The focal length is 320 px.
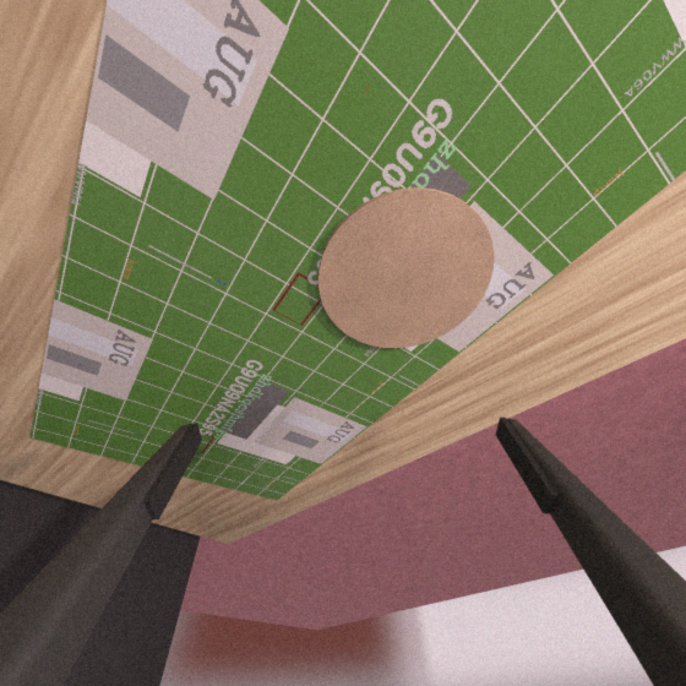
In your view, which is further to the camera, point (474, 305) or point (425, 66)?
point (474, 305)

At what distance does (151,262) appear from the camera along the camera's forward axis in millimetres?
167

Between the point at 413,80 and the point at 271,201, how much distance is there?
0.07 metres

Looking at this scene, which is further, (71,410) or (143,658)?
(143,658)

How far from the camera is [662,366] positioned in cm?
134.4

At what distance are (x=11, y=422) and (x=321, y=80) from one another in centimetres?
32.3

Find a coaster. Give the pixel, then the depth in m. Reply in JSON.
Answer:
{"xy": [406, 267], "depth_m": 0.170}

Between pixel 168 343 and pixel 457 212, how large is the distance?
0.602 feet

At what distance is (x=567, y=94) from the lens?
5.04 inches

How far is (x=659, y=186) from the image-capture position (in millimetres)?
152

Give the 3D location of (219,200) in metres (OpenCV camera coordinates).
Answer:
(-0.057, -0.066, 0.148)

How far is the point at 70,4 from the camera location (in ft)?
0.35

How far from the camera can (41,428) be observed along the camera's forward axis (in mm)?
251

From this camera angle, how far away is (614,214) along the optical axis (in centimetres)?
16.0

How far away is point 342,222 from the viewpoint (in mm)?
155

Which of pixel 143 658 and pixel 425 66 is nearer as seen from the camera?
pixel 425 66

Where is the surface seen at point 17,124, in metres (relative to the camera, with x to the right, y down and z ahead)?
(-0.131, -0.088, 0.129)

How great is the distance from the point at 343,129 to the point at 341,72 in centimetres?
1.8
